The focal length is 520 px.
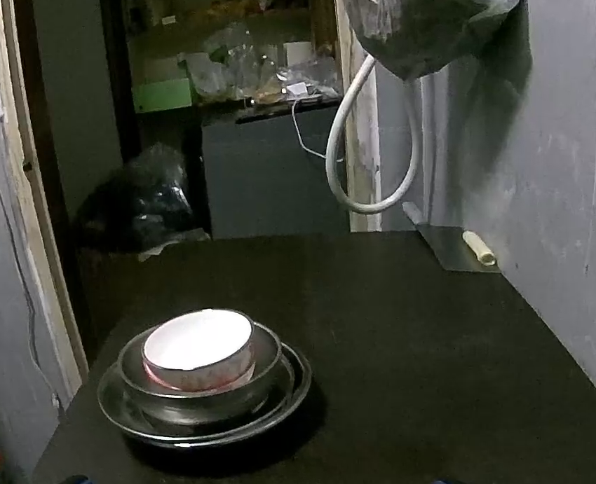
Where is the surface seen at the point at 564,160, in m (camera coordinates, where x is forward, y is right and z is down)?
(0.482, 0.270, -0.096)

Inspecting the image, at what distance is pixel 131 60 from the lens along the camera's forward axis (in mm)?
2155

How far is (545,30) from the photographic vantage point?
1.571 ft

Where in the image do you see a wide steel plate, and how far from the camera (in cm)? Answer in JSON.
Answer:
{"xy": [130, 409], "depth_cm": 37.2}

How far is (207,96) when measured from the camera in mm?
2137

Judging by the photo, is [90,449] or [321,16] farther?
[321,16]

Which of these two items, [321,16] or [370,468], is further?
[321,16]

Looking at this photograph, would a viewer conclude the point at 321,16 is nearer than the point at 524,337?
No

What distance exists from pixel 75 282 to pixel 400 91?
890mm

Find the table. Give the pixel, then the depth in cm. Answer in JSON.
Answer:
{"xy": [467, 360], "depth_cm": 46.9}

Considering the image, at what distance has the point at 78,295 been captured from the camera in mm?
1248

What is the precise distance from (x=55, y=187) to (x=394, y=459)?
1089 millimetres

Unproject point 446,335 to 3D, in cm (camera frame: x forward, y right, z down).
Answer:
(51.6, 15.4, 9.2)

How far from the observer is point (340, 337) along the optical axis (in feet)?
1.705

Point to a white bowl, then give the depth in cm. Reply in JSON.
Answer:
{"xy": [198, 349], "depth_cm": 37.3}

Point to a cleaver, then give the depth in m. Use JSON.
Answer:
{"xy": [456, 248], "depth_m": 0.741}

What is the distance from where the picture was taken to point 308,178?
145.3cm

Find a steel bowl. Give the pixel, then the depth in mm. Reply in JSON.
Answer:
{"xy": [256, 391], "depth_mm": 362}

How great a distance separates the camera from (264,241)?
32.42 inches

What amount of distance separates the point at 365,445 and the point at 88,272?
6.077ft

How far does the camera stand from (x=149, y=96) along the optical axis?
2.109 m

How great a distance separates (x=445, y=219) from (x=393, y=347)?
0.483 meters
